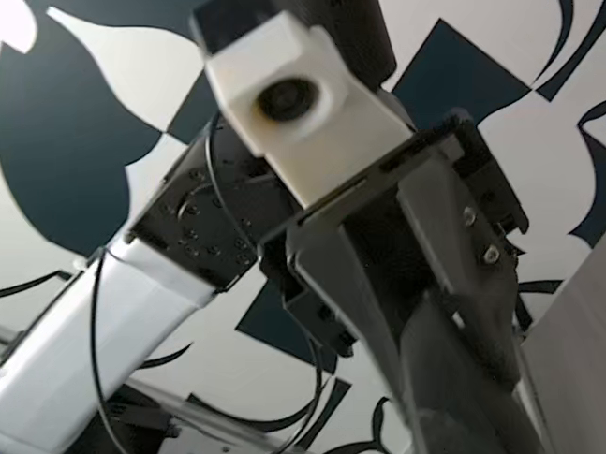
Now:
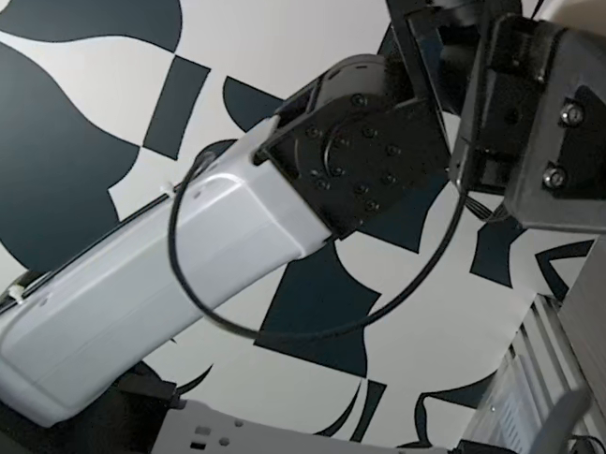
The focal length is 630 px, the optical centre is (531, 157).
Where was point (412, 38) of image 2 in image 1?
moved
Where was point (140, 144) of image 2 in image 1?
[164, 130]
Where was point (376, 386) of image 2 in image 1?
[342, 384]
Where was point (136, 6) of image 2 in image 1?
[183, 5]
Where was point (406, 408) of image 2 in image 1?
[366, 409]
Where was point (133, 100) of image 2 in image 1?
[165, 90]
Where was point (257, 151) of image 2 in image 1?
moved
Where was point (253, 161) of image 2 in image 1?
moved
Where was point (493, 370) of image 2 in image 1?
hidden
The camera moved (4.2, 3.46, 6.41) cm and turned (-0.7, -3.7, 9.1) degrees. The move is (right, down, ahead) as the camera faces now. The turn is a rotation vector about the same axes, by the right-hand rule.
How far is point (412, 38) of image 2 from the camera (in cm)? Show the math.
Match in image 1: it moved, so can't triangulate
Estimated depth ≈ 27.7 cm
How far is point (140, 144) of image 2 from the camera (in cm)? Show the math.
Match in image 1: (164, 130)
Lens distortion: small
With the camera's turn undone = (164, 130) rotated by (0.7, 3.7, -9.1) degrees = (216, 177)
Parallax in x = 216 - 140 = 76 px
Pixels from centre = 216 - 531 = -315 px
Depth = (focal length * move right - pixels from centre * move ahead) / parallax = (630 * 4.2 - (-315) * 6.41) / 76 = (2646 - (-2019.15)) / 76 = 4665.15 / 76 = 61.4 cm
